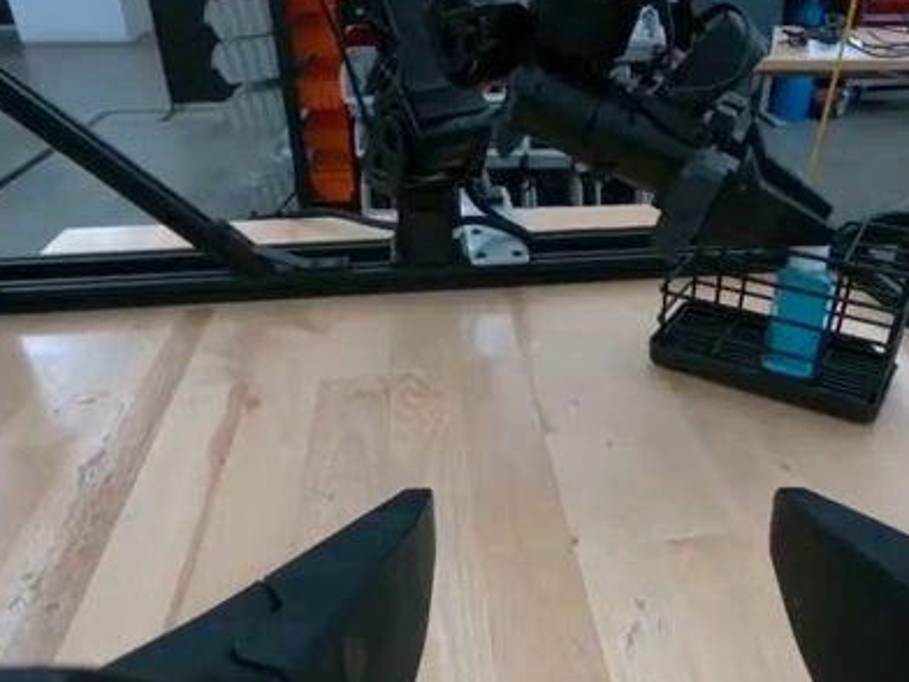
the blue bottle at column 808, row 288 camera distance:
454 millimetres.
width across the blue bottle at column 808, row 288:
35 millimetres.
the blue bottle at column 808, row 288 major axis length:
82 millimetres.
